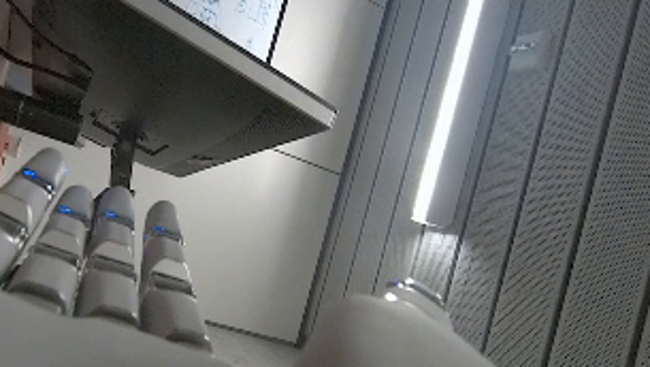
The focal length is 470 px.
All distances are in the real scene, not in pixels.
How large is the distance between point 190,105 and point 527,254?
1.339 meters

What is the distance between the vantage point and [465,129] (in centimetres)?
196.8

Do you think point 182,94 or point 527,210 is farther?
point 527,210

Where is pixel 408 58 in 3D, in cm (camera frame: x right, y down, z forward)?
(36.0, -54.7, 246.0)

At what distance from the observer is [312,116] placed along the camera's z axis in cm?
57.1

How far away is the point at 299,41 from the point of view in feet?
8.183

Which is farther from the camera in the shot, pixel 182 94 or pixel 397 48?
pixel 397 48

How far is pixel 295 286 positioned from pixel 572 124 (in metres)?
1.351

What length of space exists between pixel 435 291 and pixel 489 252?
0.235m

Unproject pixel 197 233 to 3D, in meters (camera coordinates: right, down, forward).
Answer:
(-0.629, 0.227, 2.223)

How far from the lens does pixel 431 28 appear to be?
7.834 feet

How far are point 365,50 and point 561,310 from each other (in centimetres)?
158.2

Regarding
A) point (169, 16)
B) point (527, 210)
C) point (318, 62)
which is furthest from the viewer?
point (318, 62)

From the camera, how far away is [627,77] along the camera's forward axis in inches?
63.25

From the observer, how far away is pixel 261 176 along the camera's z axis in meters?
2.378

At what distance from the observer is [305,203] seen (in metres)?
2.492

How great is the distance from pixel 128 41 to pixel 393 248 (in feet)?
5.685

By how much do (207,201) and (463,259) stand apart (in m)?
1.130

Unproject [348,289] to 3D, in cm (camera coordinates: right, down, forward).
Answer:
(8.6, 45.7, 227.6)

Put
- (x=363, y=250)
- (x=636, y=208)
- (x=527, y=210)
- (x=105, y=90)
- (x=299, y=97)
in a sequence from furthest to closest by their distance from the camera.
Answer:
(x=363, y=250), (x=527, y=210), (x=636, y=208), (x=105, y=90), (x=299, y=97)

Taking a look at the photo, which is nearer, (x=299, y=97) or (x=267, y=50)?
(x=299, y=97)

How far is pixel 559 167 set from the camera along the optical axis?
1.676 m

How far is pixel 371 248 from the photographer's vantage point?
2233mm
